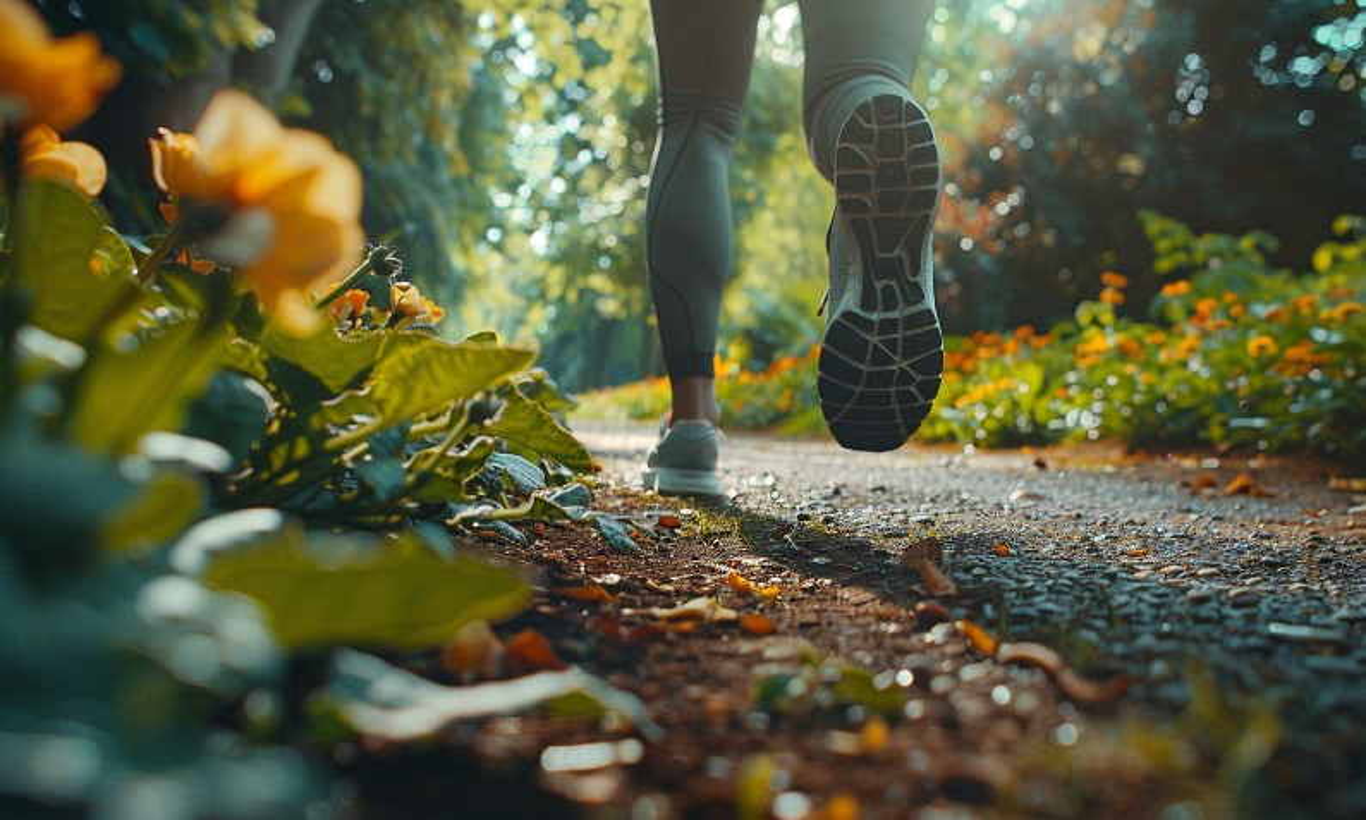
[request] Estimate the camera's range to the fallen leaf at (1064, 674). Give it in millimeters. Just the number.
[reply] 512
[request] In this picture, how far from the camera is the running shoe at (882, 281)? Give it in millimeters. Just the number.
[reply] 969
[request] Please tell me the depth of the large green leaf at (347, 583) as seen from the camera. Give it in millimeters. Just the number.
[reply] 396
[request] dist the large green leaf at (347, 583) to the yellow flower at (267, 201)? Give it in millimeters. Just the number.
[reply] 137
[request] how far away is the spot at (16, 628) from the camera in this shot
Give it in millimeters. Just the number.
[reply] 338
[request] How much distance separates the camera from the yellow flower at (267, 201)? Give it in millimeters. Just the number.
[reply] 434
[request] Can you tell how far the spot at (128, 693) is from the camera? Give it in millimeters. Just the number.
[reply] 348
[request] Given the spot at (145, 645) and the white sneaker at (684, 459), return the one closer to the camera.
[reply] spot at (145, 645)
